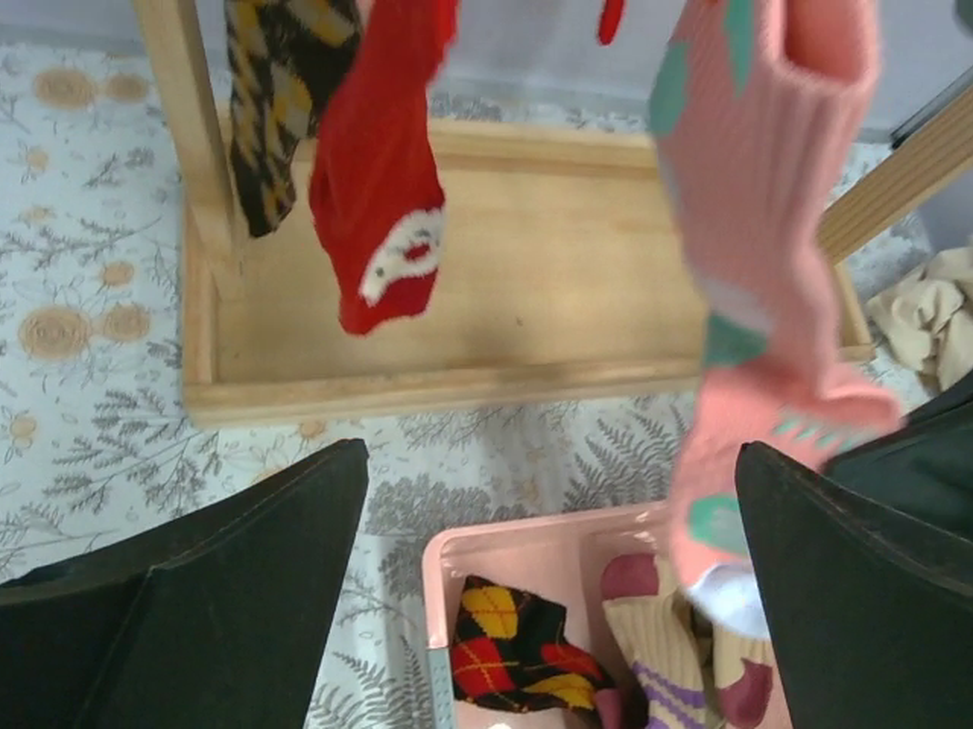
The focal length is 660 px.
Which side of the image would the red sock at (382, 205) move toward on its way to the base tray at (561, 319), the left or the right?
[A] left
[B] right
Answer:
[B] right
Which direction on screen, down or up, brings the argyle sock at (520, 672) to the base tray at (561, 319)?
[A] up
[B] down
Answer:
[A] up
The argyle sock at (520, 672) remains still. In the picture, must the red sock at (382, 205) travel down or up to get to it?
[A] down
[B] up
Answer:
[A] down
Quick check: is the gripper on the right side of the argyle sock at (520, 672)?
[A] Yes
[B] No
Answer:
[A] Yes
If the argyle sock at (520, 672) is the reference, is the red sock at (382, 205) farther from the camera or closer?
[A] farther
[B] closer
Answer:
[B] closer
